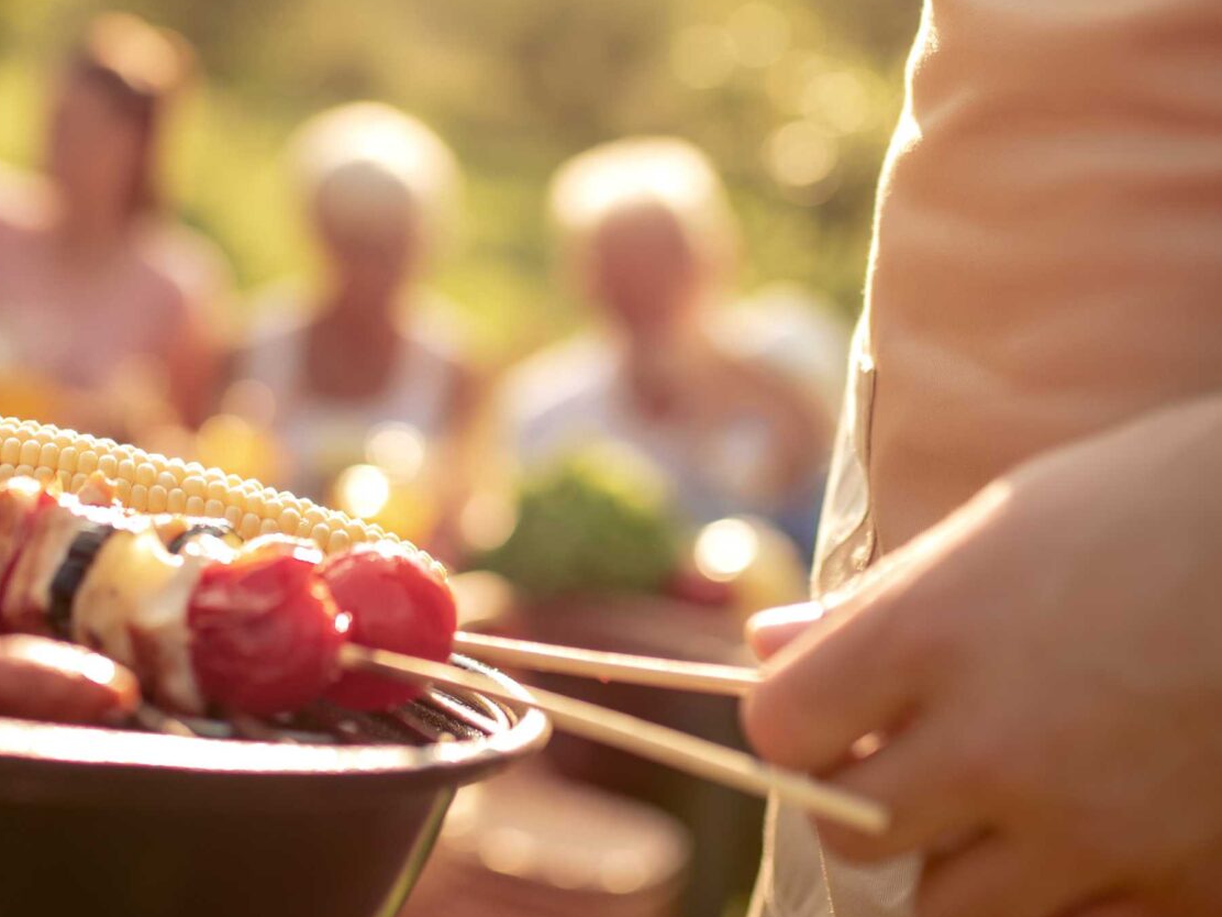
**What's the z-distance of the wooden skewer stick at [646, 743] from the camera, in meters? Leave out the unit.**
0.438

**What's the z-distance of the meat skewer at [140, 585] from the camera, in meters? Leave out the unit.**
0.527

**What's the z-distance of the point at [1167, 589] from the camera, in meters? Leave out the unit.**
0.427

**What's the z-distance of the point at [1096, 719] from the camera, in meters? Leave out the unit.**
0.427

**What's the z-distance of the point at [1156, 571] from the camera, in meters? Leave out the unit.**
0.429

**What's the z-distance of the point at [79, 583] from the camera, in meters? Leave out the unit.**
0.535

